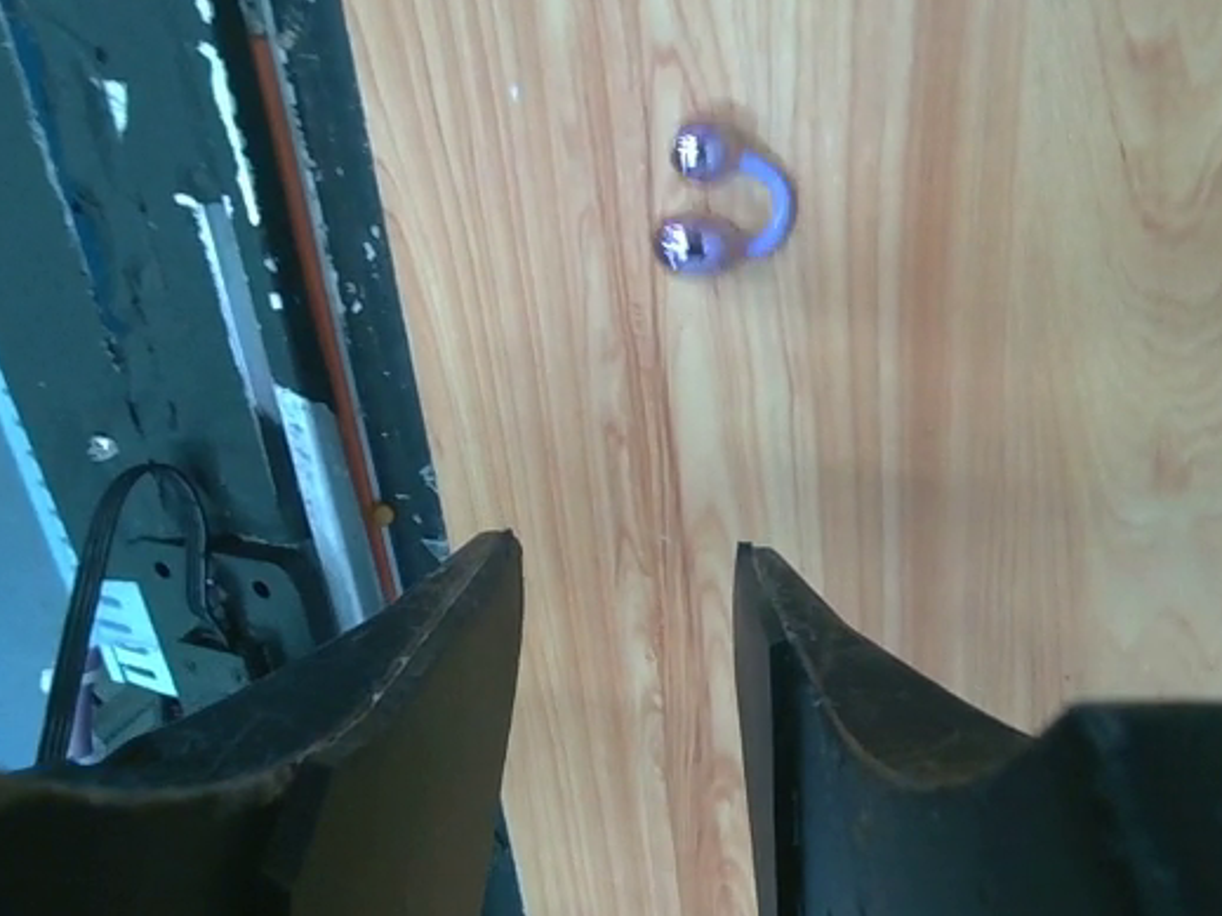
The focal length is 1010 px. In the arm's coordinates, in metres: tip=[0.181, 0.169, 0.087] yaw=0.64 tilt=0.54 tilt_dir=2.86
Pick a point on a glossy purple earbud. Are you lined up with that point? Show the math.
Glossy purple earbud: at (705, 243)
Going straight down, the gripper lands at: (765, 370)
Gap right in the image ≈ -0.012 m
Gap up in the image ≈ 0.027 m
Image right, in the arm's axes = (cos(yaw), sin(yaw)) = (cos(0.64), sin(0.64)) = (0.802, 0.597)
Image up, in the arm's axes = (-sin(yaw), cos(yaw)) = (-0.597, 0.802)
Move = gap right · image right + gap up · image up = -0.012 · (0.802, 0.597) + 0.027 · (-0.597, 0.802) = (-0.026, 0.014) m
Target = tip + move = (0.181, 0.169) + (-0.026, 0.014) = (0.155, 0.183) m
Distance to move = √((-0.026)² + 0.014²) = 0.030 m
Lined up (within 0.02 m)? 0.030 ≥ 0.02, so no
